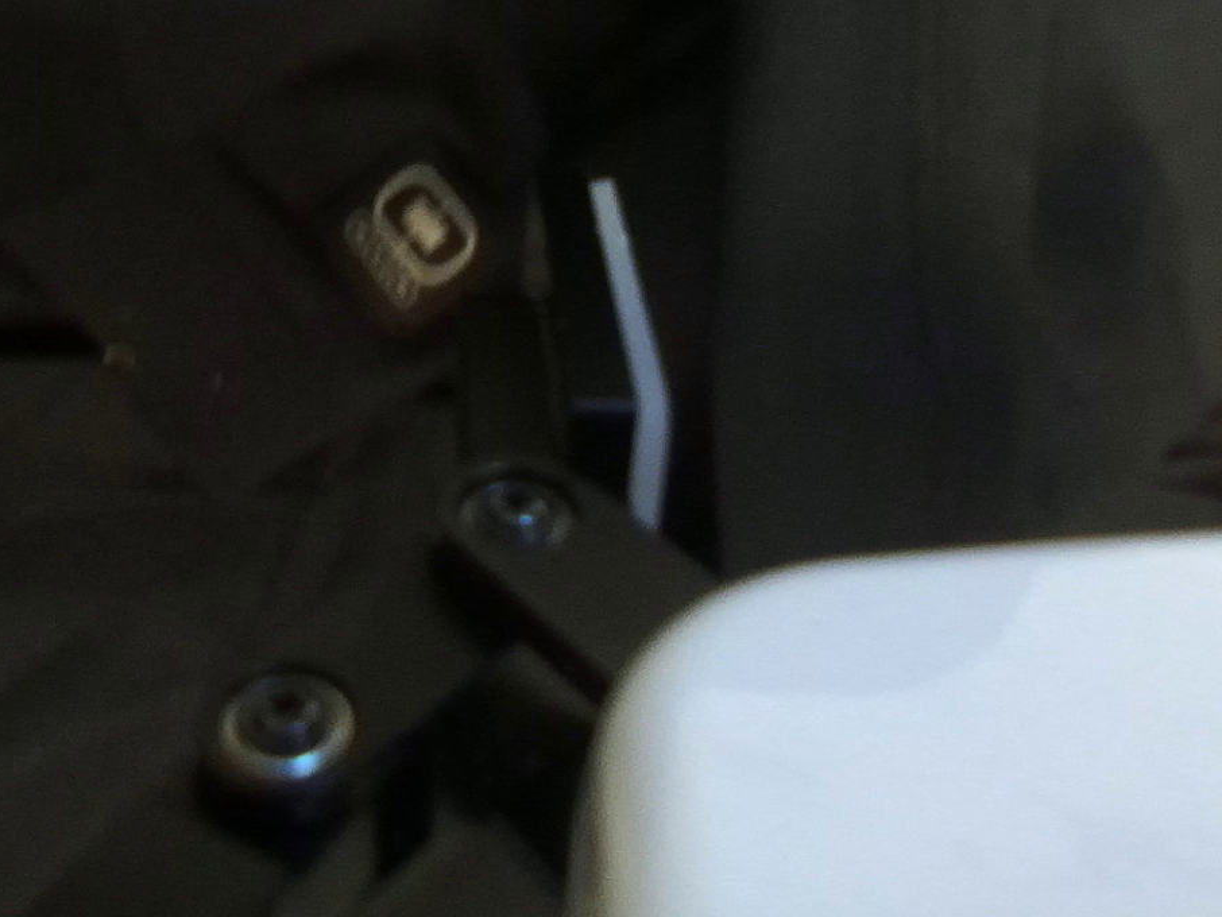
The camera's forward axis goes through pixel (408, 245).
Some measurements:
Where in 3D space is the small pale logo, relative to the camera? Use the camera axes x right, y down, z forward and give the answer in millimeters.
[1, -2, 215]

